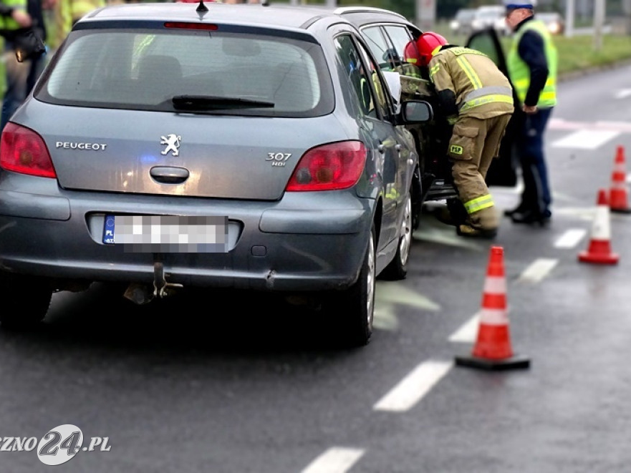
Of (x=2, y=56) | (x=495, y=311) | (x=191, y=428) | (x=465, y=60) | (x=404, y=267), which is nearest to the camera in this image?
(x=465, y=60)

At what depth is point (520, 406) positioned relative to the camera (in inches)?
336

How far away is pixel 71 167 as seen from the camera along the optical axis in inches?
150

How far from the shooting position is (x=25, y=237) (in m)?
4.52

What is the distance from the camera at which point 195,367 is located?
825 cm

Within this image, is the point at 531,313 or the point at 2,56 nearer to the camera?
the point at 531,313

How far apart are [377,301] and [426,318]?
0.54 metres

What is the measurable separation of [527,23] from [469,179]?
252 mm

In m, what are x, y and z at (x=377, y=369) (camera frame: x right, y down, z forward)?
(0.35, 0.75, 9.04)

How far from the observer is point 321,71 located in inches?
129

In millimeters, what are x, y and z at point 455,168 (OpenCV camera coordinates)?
(188, -91, 2155)

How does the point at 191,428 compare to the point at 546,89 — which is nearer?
the point at 546,89

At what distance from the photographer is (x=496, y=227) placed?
6.95 ft

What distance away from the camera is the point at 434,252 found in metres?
13.8

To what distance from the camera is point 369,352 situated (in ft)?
32.5

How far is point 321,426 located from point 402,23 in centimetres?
476

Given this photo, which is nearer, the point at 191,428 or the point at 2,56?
the point at 191,428

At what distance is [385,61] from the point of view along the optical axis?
2720mm

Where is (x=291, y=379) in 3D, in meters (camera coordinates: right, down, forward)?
(-0.12, 0.72, 8.06)

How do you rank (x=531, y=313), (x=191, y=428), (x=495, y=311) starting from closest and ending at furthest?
(x=191, y=428) → (x=495, y=311) → (x=531, y=313)

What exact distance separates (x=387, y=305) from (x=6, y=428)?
199 inches

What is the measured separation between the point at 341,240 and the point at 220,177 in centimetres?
34

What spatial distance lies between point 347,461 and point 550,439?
1269mm
